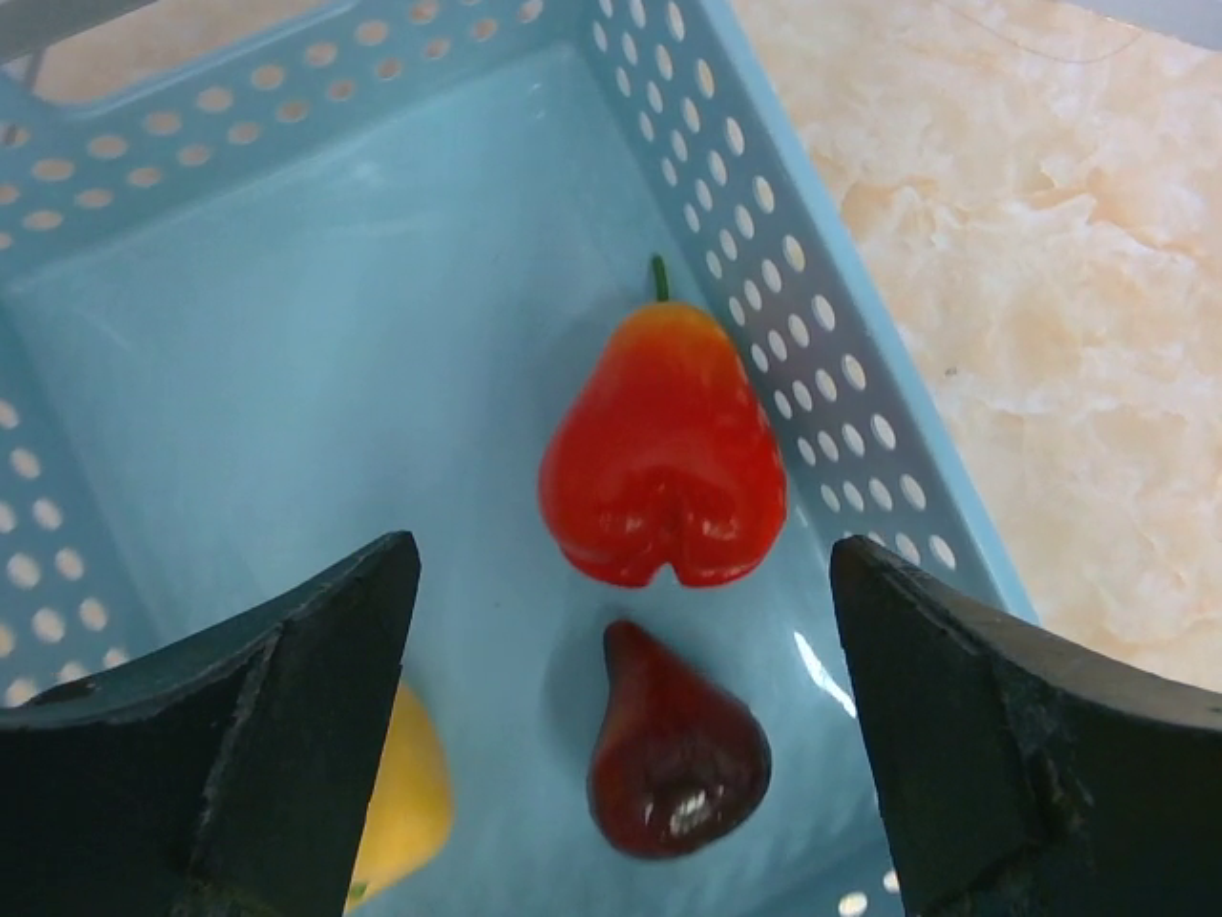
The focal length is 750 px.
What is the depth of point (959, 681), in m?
0.093
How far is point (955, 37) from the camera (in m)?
0.248
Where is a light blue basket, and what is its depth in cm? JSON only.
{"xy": [319, 276], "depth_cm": 22.6}
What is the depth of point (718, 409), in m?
0.183
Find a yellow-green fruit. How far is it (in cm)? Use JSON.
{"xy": [409, 816], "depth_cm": 17.5}
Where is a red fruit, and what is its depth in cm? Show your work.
Position in the image: (680, 772)
Opposite edges: (671, 856), (691, 670)
Span in pixels = √((691 - 671)² + (856 - 670)²) = 187 px
Real span ≈ 4.6 cm
Distance = focal length × real span / span in pixels = 750 × 4.6 / 187 = 18.4 cm
